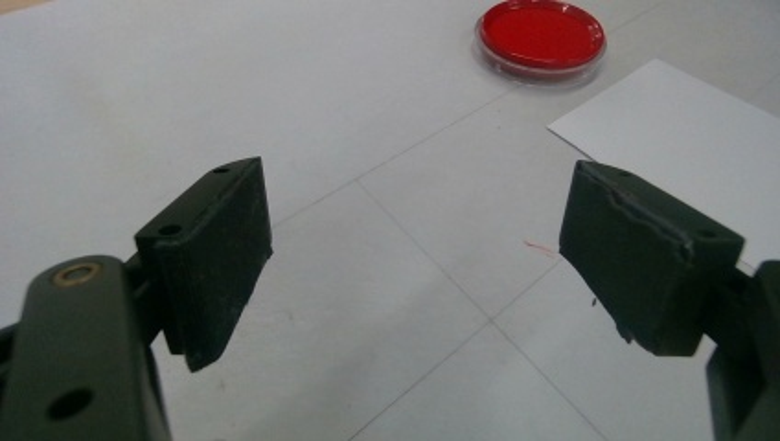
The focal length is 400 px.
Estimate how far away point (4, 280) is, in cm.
16.5
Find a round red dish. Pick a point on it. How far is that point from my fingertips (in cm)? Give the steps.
Where the fingertips would meet: at (407, 203), depth ≈ 10.8 cm
Round red dish: at (539, 35), depth ≈ 24.8 cm
Ahead = object depth − fingertip depth = 24.8 − 10.8 = 14.0 cm
Right of the fingertips ≈ 8.9 cm
Down from the fingertips ≈ -11.1 cm
Straight-line distance = √(ahead² + right² + down²) = √(14.0² + 8.9² + (-11.1)²) = 20.0 cm
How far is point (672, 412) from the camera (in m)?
0.136
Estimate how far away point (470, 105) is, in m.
0.229
